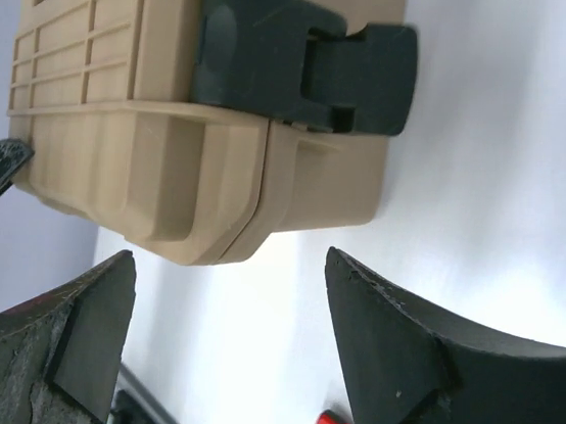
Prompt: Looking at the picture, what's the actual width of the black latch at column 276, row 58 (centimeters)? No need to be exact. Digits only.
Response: 5

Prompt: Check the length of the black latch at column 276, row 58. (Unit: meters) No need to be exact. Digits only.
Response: 0.09

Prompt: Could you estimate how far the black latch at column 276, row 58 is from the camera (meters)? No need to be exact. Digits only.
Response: 0.16

